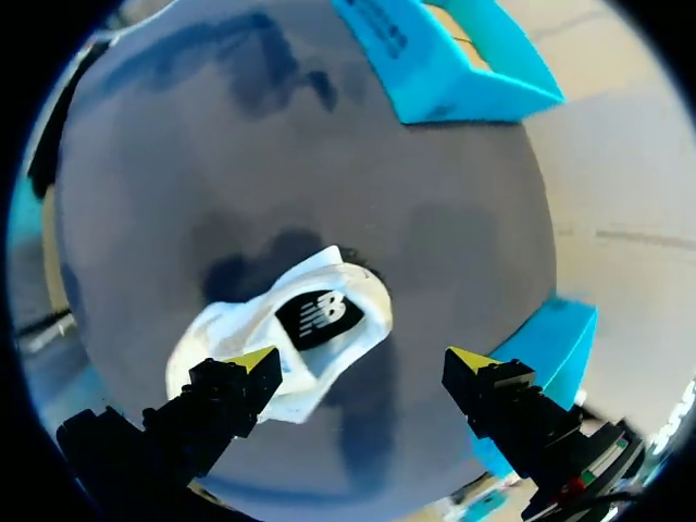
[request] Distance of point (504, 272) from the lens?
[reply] 34.5 centimeters
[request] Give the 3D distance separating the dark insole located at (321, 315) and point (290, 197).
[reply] 13.2 centimeters
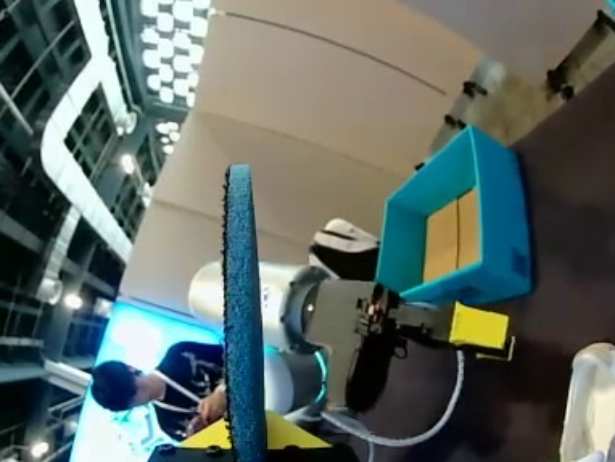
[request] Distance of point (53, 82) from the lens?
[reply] 394.6 centimeters
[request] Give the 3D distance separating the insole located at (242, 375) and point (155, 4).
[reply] 621.0 centimeters
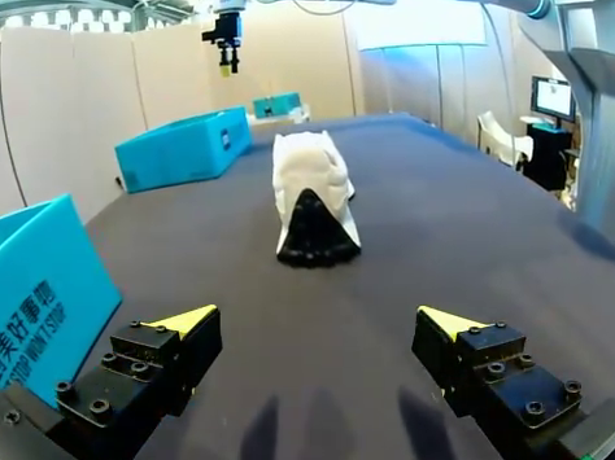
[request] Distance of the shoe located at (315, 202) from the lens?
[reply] 25.6 centimeters
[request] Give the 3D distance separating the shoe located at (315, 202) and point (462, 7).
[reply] 201.4 centimeters
